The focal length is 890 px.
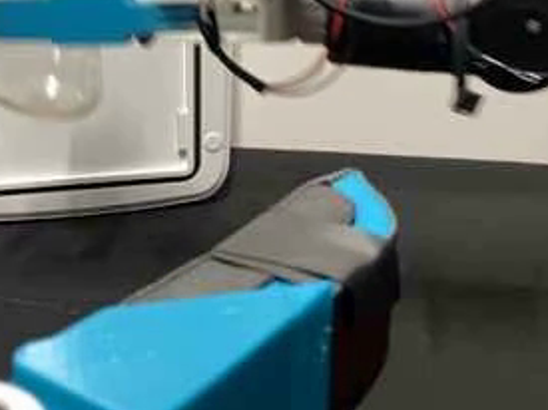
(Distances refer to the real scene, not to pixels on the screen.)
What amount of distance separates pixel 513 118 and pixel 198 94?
1.019ft

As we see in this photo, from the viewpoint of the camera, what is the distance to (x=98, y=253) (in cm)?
64.2

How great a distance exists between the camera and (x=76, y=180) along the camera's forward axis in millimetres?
702

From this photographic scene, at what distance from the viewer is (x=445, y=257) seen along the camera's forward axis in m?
0.65

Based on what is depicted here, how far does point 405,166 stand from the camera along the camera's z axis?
840 mm

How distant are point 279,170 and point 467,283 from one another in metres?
0.25

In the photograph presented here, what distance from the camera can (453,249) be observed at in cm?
66.7

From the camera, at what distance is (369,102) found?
84.3cm

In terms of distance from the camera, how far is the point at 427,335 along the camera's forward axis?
549 millimetres

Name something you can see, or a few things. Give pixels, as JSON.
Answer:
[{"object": "flask", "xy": [58, 56]}]

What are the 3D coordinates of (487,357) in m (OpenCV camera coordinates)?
(0.120, 0.085, 0.529)

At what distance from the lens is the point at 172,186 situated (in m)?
0.73

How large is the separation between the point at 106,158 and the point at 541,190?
1.220 feet

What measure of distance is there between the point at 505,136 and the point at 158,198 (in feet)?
1.11

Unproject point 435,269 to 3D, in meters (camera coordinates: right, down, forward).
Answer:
(0.111, 0.044, 0.634)
